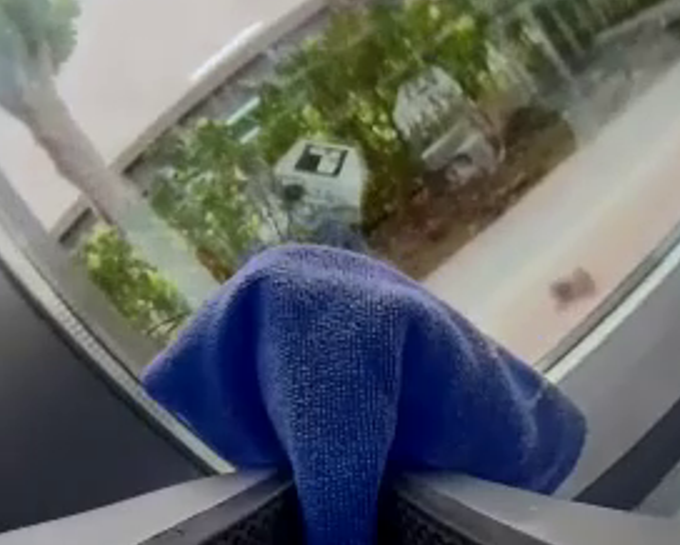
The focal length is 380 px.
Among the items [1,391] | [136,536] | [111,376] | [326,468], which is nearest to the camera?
[136,536]

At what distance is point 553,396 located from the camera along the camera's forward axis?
11.1cm

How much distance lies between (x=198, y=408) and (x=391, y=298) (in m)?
0.06

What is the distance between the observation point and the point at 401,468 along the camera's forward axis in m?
0.09

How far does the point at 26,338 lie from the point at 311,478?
0.504 feet

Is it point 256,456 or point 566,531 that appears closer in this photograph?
point 566,531

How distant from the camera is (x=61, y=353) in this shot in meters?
0.16

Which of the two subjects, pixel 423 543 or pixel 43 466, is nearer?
pixel 423 543

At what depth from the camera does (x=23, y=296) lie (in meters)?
0.16

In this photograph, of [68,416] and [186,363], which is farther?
[68,416]

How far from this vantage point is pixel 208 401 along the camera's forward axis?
0.10 meters

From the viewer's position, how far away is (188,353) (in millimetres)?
97

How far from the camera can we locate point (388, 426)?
8.8 cm

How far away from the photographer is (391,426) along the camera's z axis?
0.291 ft

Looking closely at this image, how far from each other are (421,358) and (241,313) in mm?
48

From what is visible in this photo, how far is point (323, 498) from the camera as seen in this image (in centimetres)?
8.5

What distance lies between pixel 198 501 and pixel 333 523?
0.03 m

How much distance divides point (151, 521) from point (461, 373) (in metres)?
0.08

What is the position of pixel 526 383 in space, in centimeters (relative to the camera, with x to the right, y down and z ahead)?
(5.8, 3.4, 10.9)

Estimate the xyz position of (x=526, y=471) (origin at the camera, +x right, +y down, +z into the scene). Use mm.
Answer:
(58, 62, 103)

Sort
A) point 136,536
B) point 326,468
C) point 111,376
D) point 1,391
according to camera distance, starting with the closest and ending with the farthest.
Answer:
point 136,536 < point 326,468 < point 1,391 < point 111,376

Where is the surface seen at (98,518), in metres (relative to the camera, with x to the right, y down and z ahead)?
(-0.047, 0.049, 0.059)

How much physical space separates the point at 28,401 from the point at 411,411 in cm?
15.6
